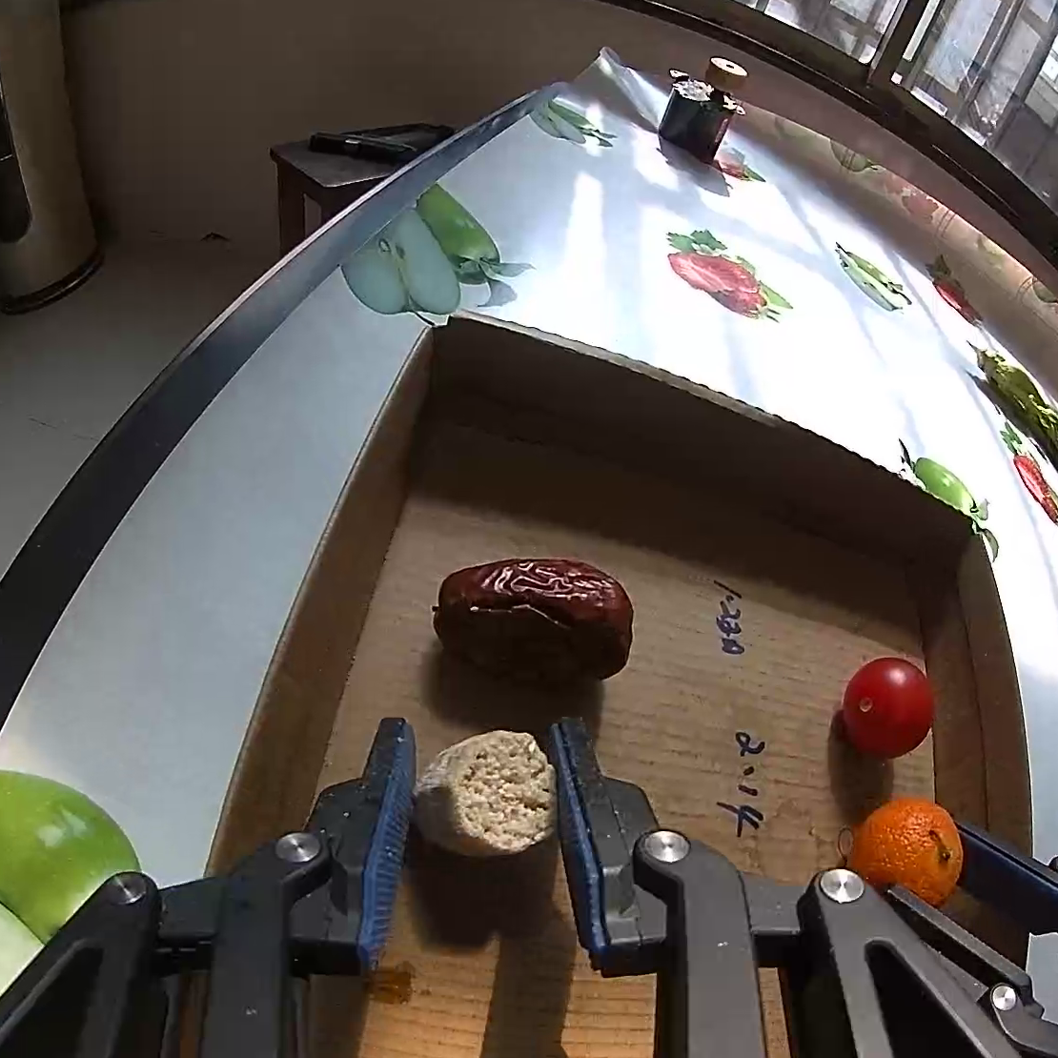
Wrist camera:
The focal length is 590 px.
Input: For the large dried date at column 540, row 620 and the small dark bottle at column 700, row 109 to be equally far from the camera by moving only the small dark bottle at column 700, row 109, should the small dark bottle at column 700, row 109 go toward the camera or away from the camera?
Output: toward the camera
Input: Should a planner that only sees the right half of the picture be able to grasp the small dark bottle at column 700, row 109?
Output: yes
Input: Suppose scene points in front of the lens get negative z values. Which object's z is the maximum of the two, the small dark bottle at column 700, row 109 or the large dried date at column 540, row 620?
Output: the large dried date
Input: If the large dried date at column 540, row 620 shifted slightly left in the frame, would the horizontal distance between the large dried date at column 540, row 620 and the small dark bottle at column 700, row 109 shrink?
Output: no
